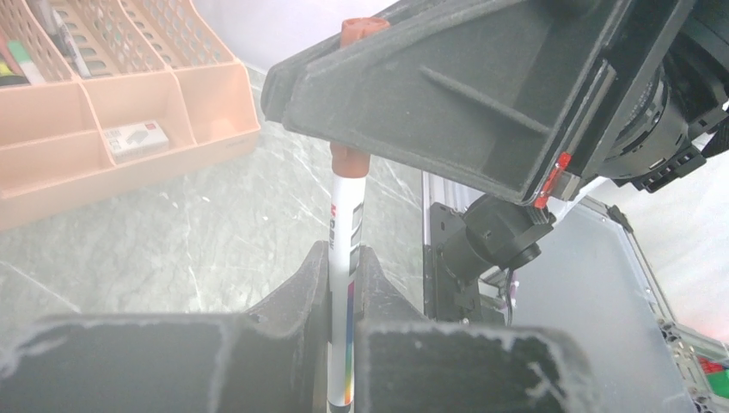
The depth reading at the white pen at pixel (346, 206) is 11.0 centimeters.
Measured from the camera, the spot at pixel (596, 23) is 10.4 centimeters away.
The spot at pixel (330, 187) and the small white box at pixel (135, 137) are 23.0 centimeters apart.
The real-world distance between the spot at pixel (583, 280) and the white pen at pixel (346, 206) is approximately 66.4 centimeters.
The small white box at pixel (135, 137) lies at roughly 35.9 centimeters from the camera.
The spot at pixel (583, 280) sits 63.7 centimeters from the camera.
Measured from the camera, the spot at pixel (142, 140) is 36.1 centimeters away.
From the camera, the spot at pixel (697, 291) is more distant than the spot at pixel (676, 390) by 90.1 centimeters.
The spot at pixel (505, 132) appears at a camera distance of 11.3 centimeters.
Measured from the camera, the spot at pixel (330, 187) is 49.8 centimeters away.
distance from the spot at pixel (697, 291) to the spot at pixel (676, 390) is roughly 124.2 centimeters
